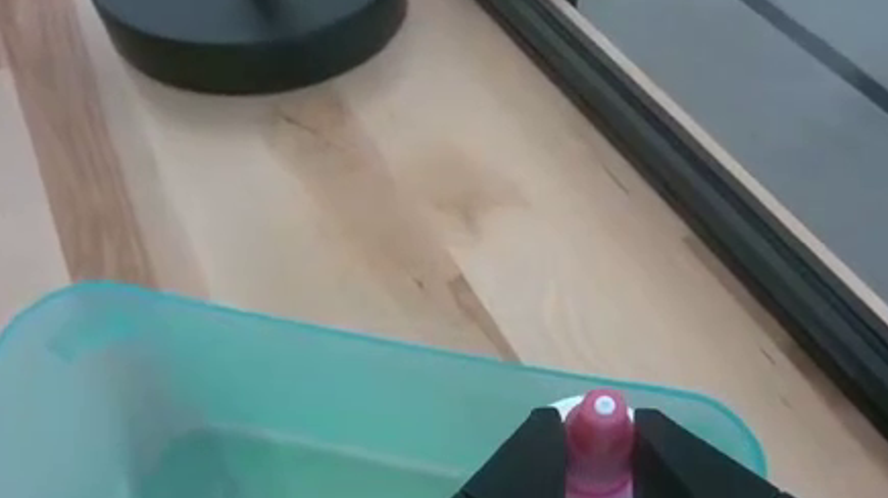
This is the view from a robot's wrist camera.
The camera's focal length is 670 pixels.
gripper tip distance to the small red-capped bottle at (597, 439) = 0.007 metres
